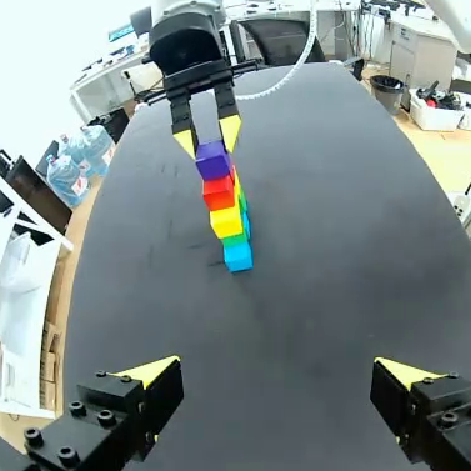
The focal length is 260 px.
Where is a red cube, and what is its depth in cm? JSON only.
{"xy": [218, 190], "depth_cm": 26.7}
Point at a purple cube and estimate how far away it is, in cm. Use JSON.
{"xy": [211, 154], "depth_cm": 24.6}
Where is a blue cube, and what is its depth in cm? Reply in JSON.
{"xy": [236, 254], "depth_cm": 32.9}
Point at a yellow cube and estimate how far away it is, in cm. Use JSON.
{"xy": [226, 221], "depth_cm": 28.3}
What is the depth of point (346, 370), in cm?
27.6
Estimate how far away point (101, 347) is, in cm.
32.2
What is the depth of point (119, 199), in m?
0.465
